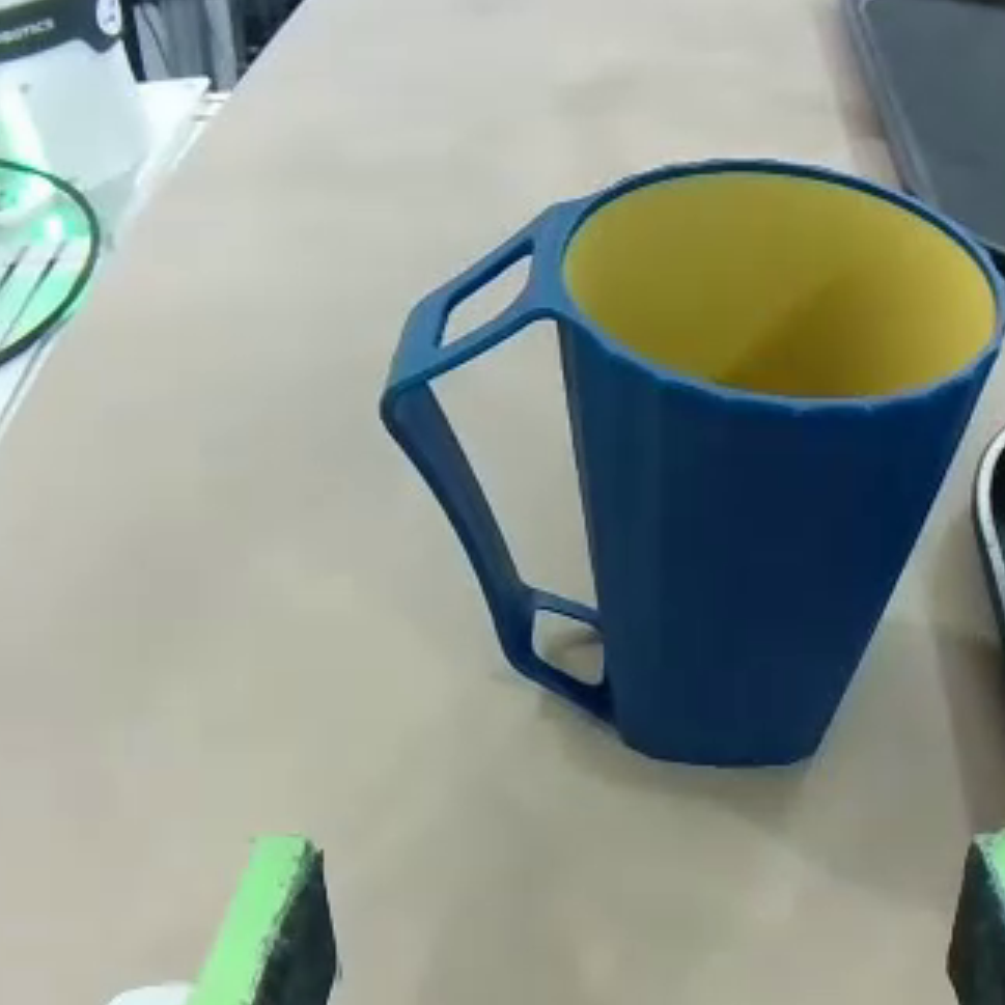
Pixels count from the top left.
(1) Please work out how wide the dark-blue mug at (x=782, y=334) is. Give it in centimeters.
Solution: 9.9
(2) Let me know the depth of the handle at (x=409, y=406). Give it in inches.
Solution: 7.7
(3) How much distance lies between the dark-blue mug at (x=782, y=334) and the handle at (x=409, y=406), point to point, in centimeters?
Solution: 8.3
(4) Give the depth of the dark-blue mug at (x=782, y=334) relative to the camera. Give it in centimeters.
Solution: 23.3
